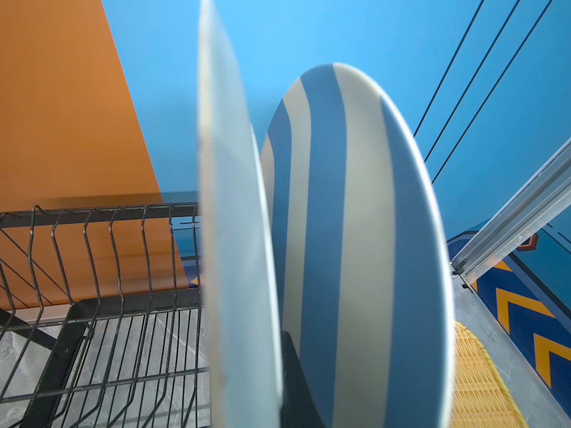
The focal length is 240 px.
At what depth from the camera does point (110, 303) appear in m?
0.35

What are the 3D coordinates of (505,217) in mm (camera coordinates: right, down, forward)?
(401, 5, 474)

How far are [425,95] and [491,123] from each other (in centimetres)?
12.2

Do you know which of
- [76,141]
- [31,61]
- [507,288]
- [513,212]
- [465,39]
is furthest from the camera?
[507,288]

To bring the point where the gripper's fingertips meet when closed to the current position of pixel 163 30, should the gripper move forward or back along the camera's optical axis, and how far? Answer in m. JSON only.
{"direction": "forward", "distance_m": 0.090}

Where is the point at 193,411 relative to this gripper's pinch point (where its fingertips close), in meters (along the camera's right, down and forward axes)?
(-0.119, 0.201, 0.226)

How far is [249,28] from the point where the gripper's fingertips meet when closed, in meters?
0.22

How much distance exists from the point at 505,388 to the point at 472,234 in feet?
0.82

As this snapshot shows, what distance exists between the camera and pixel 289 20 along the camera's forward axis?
7.96 inches

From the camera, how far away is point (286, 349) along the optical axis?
84 millimetres

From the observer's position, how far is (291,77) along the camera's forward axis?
23.4 centimetres

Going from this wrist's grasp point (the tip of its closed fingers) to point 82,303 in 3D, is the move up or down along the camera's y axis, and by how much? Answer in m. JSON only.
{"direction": "down", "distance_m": 0.075}

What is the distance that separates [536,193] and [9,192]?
748 millimetres

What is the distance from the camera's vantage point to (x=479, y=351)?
41.2 centimetres

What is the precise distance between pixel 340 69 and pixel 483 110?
32.3cm

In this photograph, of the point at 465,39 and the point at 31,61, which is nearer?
the point at 31,61

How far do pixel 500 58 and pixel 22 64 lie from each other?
1.494 ft

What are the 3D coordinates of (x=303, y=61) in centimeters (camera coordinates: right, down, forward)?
(1.6, -13.5, 22.7)

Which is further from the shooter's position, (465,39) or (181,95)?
(465,39)

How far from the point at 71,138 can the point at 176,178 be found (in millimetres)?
106

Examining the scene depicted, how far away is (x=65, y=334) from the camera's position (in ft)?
1.00

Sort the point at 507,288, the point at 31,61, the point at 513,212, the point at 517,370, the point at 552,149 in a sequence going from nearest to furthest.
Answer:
the point at 31,61, the point at 552,149, the point at 517,370, the point at 513,212, the point at 507,288

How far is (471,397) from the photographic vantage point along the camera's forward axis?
0.38 m

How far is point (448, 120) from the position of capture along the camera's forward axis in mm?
312

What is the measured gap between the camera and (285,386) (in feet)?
0.23

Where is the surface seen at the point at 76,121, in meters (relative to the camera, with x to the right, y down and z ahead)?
(-0.202, -0.083, 0.215)

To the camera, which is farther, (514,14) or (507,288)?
(507,288)
